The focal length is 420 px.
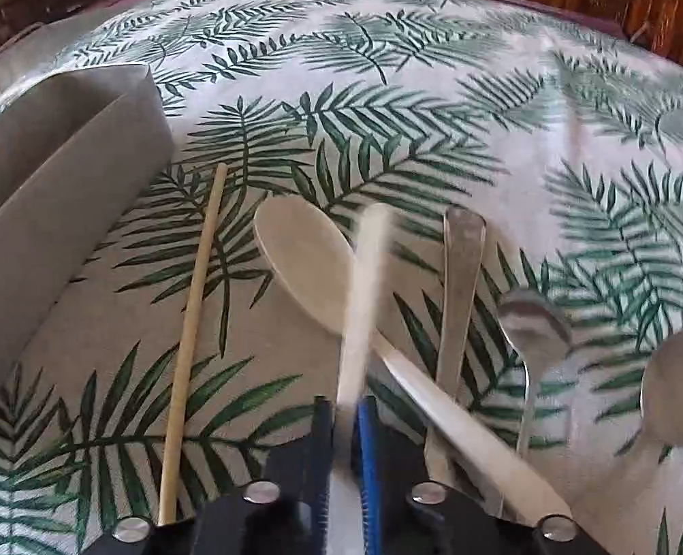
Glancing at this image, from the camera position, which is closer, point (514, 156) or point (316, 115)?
point (514, 156)

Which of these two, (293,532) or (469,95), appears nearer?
(293,532)

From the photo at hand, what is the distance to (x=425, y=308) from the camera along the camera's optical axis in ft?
0.50

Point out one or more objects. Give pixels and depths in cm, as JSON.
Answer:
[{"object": "metal fork", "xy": [459, 285], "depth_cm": 15.6}, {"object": "loose chopstick", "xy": [194, 326], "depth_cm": 14.7}, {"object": "cream spoon", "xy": [306, 265], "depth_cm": 15.5}, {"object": "white plastic fork", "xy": [364, 285], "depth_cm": 14.4}]

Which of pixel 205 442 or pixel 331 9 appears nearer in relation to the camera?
pixel 205 442

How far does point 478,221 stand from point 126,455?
0.551 feet

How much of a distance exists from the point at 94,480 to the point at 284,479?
0.269 ft

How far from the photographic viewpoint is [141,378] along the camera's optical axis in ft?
0.45

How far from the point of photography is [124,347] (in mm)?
145

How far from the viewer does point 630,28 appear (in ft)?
2.38

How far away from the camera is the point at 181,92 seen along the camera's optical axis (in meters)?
0.27

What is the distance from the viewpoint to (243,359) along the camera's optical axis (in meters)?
0.14

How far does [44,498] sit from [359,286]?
140mm

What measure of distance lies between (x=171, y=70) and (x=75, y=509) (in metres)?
0.33

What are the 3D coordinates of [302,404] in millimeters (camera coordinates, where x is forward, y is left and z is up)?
(131, 13, -41)

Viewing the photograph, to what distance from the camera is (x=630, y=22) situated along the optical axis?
2.403 ft

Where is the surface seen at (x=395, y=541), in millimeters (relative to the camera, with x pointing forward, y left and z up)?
(66, -10, -48)

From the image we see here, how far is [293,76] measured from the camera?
27.4 centimetres
